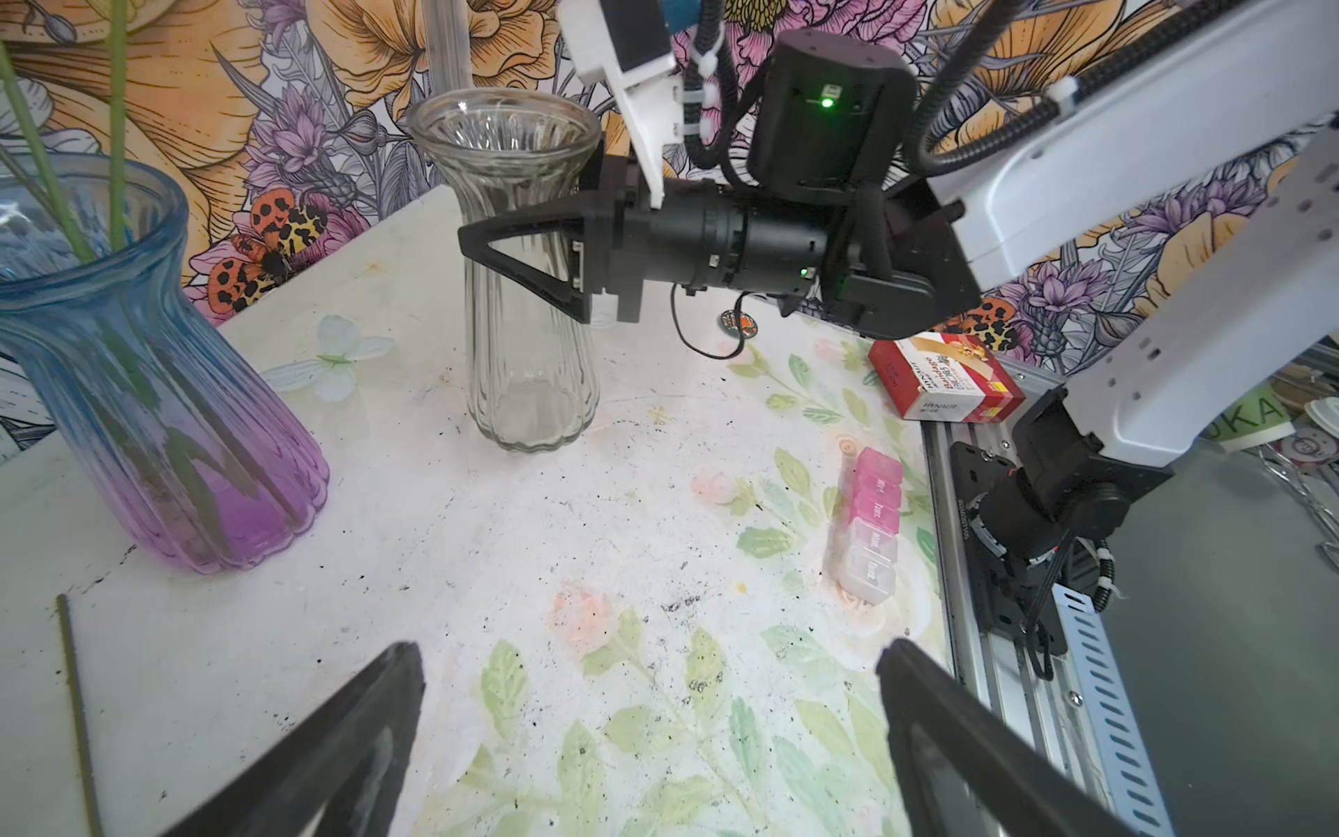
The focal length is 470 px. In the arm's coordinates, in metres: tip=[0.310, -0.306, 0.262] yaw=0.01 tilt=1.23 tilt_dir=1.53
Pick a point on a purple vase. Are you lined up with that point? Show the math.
Purple vase: pixel (197, 455)
Going straight down, the gripper lands at: (584, 812)
Gap right in the picture ~ -0.234 m
Gap up in the picture ~ 0.136 m
Picture right, in the arm's axes = (cos(yaw), sin(yaw)) = (cos(0.01), sin(0.01)) = (1.000, 0.010)
Picture up, in the arm's axes = (-sin(yaw), cos(yaw)) = (-0.010, 1.000)
Move = gap right * picture right + gap up * picture up = -0.234 * (1.000, 0.010) + 0.136 * (-0.010, 1.000) = (-0.235, 0.134) m
Target = tip + move = (0.310, -0.306) + (-0.235, 0.134) = (0.075, -0.172) m
Distance to move = sqrt((-0.235)**2 + 0.134**2) = 0.271 m
Lined up (within 0.02 m)? 0.271 >= 0.02, so no
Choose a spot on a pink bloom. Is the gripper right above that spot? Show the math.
Pink bloom: pixel (583, 614)
Going straight down, the gripper lands at: (584, 812)
Gap right in the picture ~ -0.010 m
Gap up in the picture ~ 0.104 m
Picture right, in the arm's axes = (cos(yaw), sin(yaw)) = (cos(0.01), sin(0.01)) = (1.000, 0.010)
Picture up, in the arm's axes = (-sin(yaw), cos(yaw)) = (-0.010, 1.000)
Move = gap right * picture right + gap up * picture up = -0.010 * (1.000, 0.010) + 0.104 * (-0.010, 1.000) = (-0.011, 0.104) m
Target = tip + move = (0.310, -0.306) + (-0.011, 0.104) = (0.299, -0.202) m
Distance to move = sqrt((-0.011)**2 + 0.104**2) = 0.105 m
Lined up (within 0.02 m)? 0.105 >= 0.02, so no
